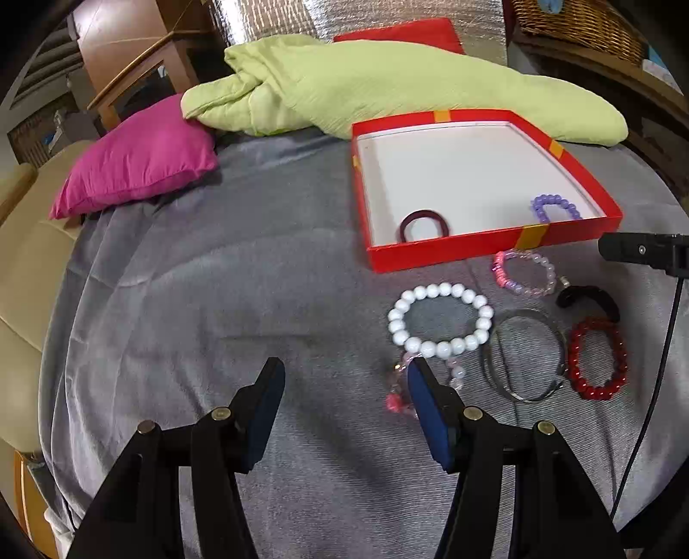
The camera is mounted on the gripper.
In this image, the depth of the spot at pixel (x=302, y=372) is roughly 16.5 centimetres.
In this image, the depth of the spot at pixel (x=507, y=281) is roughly 16.7 centimetres.
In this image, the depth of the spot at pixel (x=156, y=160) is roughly 32.8 centimetres.
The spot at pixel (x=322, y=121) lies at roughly 32.8 centimetres from the camera.
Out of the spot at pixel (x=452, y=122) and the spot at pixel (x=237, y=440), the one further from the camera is the spot at pixel (x=452, y=122).
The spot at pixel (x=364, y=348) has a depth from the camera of 16.7 centimetres.
